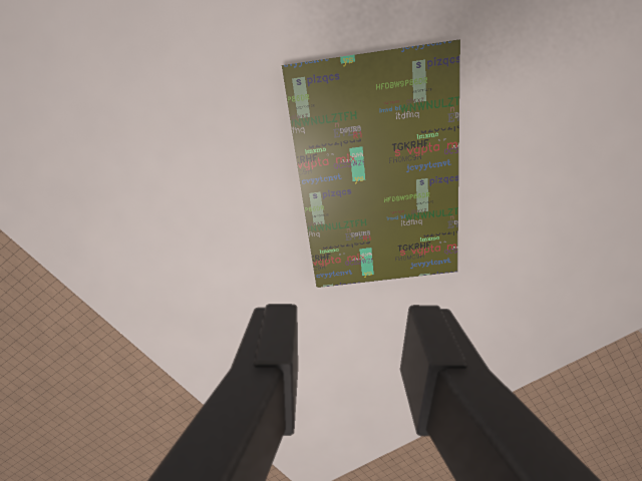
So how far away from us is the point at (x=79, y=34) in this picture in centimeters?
28.3
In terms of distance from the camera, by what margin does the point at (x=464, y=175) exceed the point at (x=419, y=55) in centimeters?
4.5
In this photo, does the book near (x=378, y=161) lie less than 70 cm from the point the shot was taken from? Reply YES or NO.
YES
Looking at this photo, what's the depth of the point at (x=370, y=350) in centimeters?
39.8
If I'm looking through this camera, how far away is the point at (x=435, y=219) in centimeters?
33.0
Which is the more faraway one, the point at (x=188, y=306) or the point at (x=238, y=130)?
point at (x=188, y=306)
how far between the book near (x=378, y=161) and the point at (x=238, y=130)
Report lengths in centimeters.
11.7
